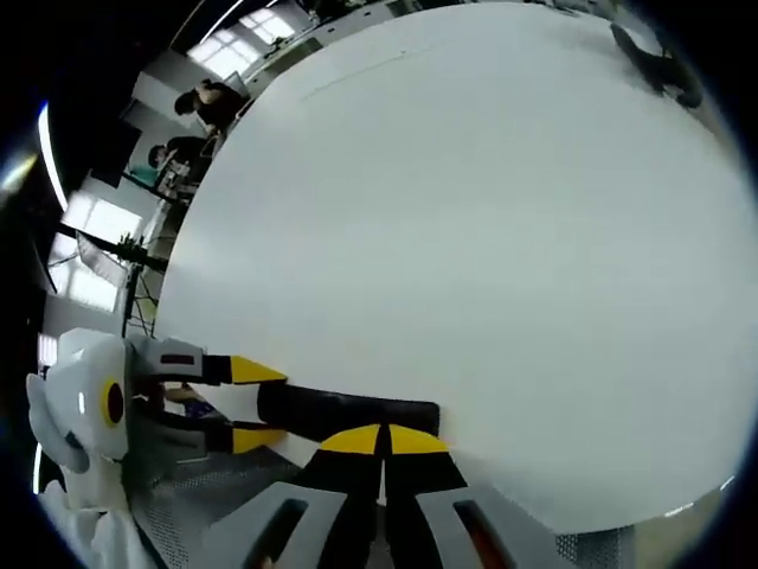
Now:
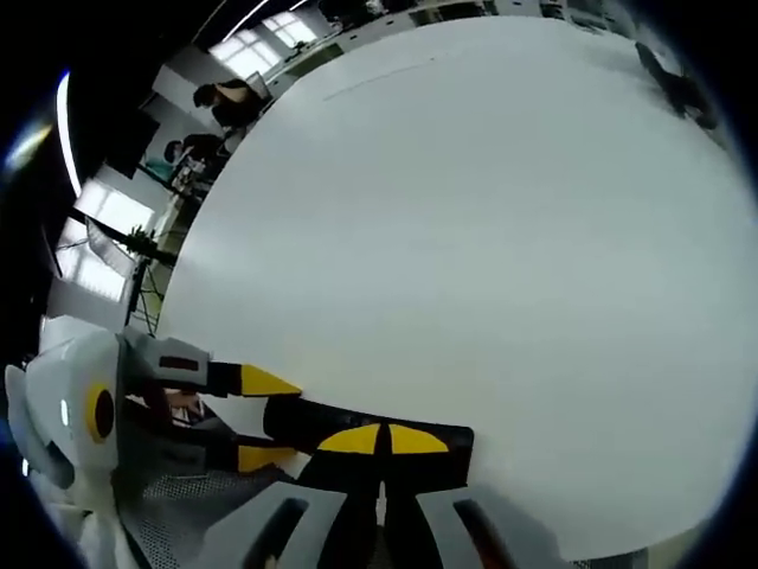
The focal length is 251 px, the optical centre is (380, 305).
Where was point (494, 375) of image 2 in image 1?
[458, 349]
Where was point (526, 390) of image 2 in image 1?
[489, 363]
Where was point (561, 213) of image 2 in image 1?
[522, 195]
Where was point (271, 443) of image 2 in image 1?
[264, 426]
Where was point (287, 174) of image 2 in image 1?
[268, 174]
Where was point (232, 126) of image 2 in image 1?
[215, 125]
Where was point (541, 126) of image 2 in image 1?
[507, 112]
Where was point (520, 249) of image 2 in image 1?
[480, 231]
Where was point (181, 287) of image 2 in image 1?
[175, 289]
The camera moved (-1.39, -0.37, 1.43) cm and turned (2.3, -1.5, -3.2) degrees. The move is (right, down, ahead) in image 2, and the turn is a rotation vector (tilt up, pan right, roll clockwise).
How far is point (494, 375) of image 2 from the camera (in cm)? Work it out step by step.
In image 1: (458, 349)
Lens distortion: too large to triangulate
Depth by eye ≈ 11.7 cm
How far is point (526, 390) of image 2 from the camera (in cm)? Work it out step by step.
In image 1: (489, 363)
Lens distortion: too large to triangulate
Depth by eye ≈ 10.7 cm
